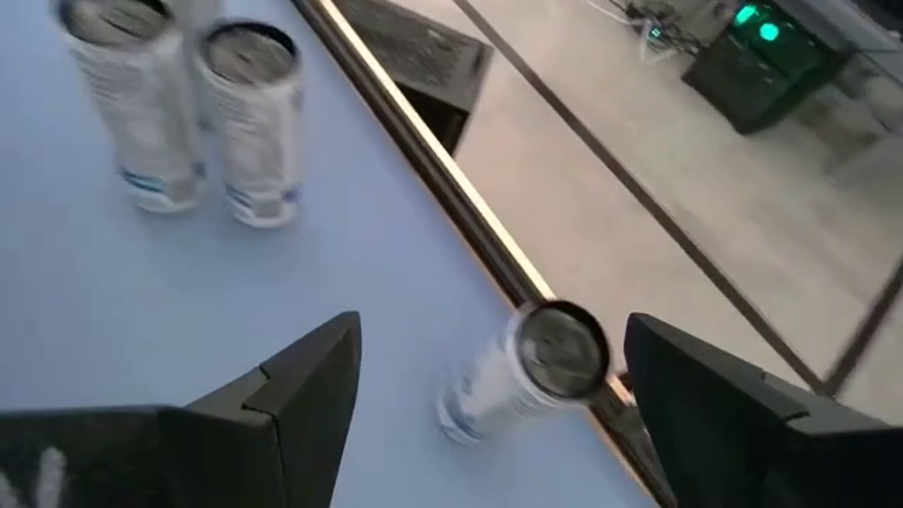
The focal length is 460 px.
Would the silver can near (x=120, y=33) remain out ahead of the end effector after it moves 9 cm forward? Answer in JSON. Answer: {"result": true}
Is the slim blue-and-silver canned beverage near (x=538, y=371) at a distance of less than 9.8 cm from the tips of the gripper fingers? Answer in JSON. Answer: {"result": false}
How far sideways must you move the gripper to be aligned with the silver can near (x=120, y=33)? Answer in centimeters. Answer in JSON. Positive means right. Answer: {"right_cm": -19.6}
The silver can near (x=120, y=33): how far above or below the gripper axis, as the wrist camera sees it? Answer in centimeters. Answer in JSON. Use signs: + is down. Answer: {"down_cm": -8.2}
